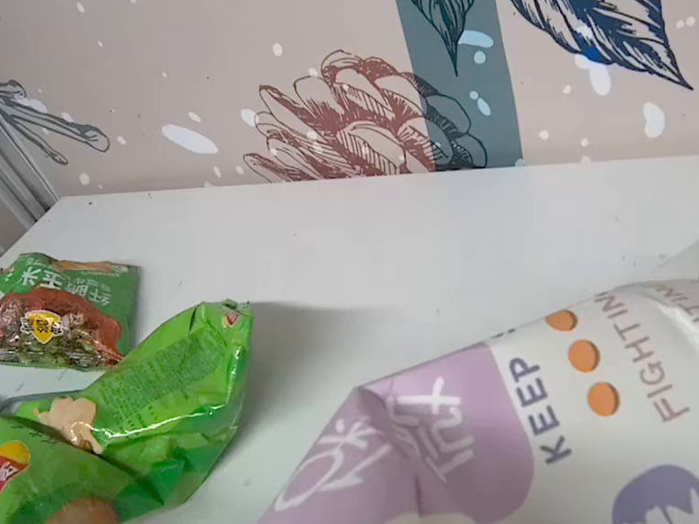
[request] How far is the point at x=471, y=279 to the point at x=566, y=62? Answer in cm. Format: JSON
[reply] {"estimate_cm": 18.9}
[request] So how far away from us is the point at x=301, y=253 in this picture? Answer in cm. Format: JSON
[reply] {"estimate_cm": 56.2}
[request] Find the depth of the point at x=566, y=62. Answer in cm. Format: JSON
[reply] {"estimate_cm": 49.2}
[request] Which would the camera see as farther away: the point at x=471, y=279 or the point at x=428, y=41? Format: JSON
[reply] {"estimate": "point at x=428, y=41"}
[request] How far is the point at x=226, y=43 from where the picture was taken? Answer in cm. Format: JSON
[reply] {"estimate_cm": 61.5}
